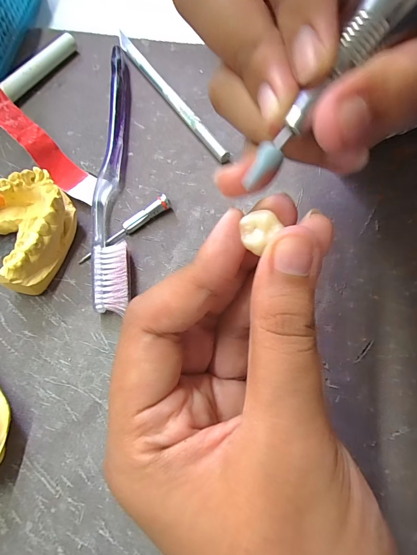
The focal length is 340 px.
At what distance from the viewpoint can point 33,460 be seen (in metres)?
0.151

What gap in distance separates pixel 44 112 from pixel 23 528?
0.753 feet

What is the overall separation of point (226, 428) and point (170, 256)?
0.112 metres

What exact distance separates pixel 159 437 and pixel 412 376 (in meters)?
0.137

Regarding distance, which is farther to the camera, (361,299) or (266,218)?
(361,299)

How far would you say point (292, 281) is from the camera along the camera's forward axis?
87 mm

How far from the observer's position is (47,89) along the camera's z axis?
23.2cm

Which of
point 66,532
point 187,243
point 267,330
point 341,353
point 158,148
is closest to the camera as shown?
point 267,330

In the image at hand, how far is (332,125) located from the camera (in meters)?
0.084

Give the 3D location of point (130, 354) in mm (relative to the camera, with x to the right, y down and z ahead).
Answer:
(-20, 20, 90)

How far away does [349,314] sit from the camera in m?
0.177

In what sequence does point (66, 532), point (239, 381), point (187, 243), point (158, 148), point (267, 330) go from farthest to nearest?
point (158, 148)
point (187, 243)
point (66, 532)
point (239, 381)
point (267, 330)

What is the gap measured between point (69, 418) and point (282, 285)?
12.6 centimetres

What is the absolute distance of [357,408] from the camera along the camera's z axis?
161 mm

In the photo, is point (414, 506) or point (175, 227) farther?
point (175, 227)

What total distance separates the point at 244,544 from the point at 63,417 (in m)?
0.111

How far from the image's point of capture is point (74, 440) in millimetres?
154

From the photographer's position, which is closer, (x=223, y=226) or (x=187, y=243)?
(x=223, y=226)

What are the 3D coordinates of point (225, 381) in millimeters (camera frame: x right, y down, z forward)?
(6, 35, 113)

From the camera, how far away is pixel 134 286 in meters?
0.182

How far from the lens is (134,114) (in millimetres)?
226

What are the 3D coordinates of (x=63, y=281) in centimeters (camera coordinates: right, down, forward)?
(-7.7, 0.2, 18.2)

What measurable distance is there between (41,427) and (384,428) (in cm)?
15.8
